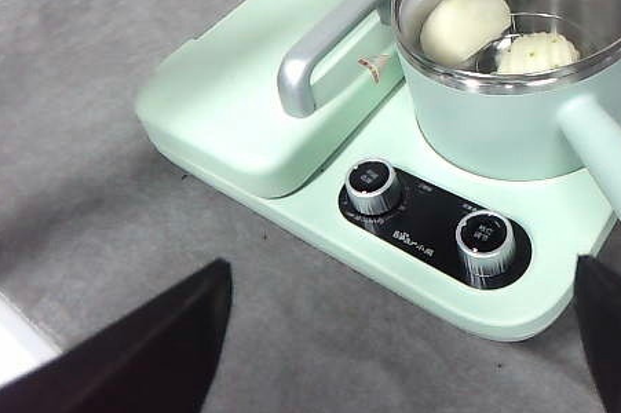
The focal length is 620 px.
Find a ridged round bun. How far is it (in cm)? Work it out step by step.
Position in the image: (540, 54)
Edge pixels: (495, 59), (573, 47)
Apparent span = sqrt((573 - 495)**2 + (59 - 47)**2) = 79 px
Real span ~ 5.1 cm
Distance = focal length * real span / apparent span = 620 * 5.1 / 79 = 40.0 cm
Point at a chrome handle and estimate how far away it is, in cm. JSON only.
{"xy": [320, 51], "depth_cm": 41.7}
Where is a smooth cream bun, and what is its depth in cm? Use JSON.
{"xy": [463, 24], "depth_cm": 41.2}
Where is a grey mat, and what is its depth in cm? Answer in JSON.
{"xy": [116, 21], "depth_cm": 72.6}
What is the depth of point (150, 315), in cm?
9.7
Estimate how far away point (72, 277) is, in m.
0.484
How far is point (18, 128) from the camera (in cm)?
62.4
